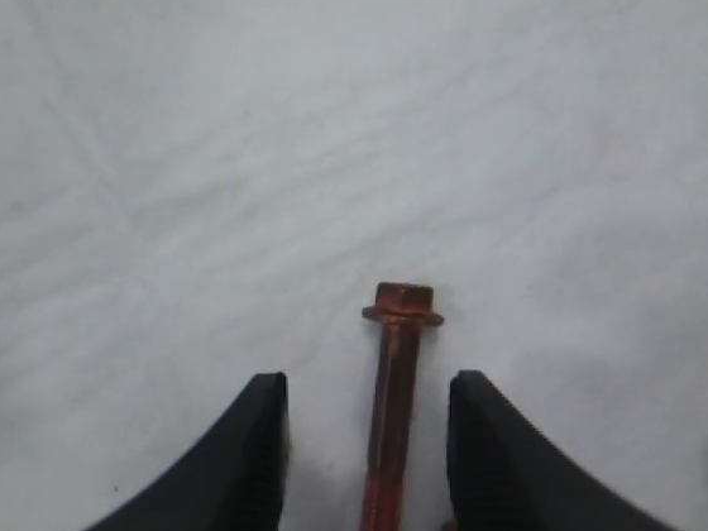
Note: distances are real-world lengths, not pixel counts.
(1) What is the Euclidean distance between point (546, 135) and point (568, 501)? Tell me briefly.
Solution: About 10.5 centimeters.
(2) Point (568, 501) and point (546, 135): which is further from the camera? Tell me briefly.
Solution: My answer is point (546, 135).
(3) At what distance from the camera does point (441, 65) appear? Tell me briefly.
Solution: It's about 16.1 centimeters away.
